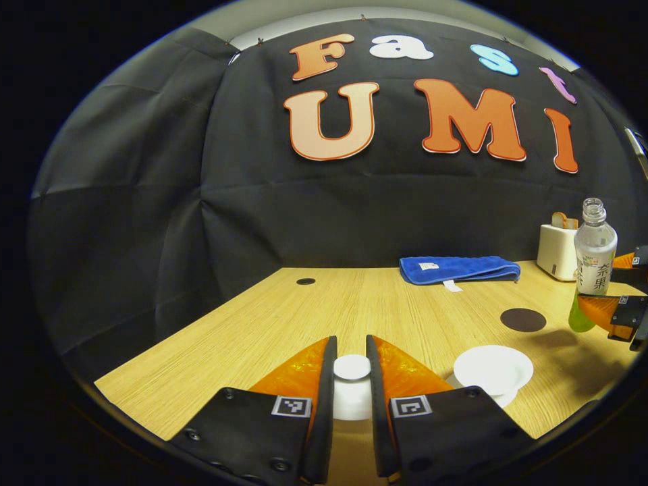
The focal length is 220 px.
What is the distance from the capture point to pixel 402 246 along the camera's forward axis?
2.132 feet

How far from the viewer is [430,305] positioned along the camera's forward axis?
40.8cm

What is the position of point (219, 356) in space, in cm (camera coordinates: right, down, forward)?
(-16.5, 19.1, 25.8)

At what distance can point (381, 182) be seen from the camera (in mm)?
602

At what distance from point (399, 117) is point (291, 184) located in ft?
1.35

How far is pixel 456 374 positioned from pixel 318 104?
0.79 m

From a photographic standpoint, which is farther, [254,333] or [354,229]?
[354,229]

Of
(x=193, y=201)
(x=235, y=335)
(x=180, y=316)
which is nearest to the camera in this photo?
(x=235, y=335)

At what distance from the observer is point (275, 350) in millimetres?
289

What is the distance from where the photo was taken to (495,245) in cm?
54.6

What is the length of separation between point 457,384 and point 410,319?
0.24 meters

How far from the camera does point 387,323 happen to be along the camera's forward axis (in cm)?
36.0

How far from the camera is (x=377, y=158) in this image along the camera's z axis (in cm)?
58.1

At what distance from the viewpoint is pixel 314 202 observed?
0.66 metres

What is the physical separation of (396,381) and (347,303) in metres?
0.40

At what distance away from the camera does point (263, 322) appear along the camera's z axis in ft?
1.26

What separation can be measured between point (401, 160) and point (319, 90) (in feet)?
1.27

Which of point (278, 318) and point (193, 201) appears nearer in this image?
point (278, 318)

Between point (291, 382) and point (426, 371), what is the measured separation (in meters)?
0.07

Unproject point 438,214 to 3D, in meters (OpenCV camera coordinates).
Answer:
(0.342, -0.098, 0.580)

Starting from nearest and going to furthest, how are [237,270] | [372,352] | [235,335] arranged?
[372,352]
[235,335]
[237,270]

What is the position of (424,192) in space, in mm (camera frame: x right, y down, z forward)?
(292, -174, 573)

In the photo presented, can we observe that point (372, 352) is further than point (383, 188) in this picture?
No
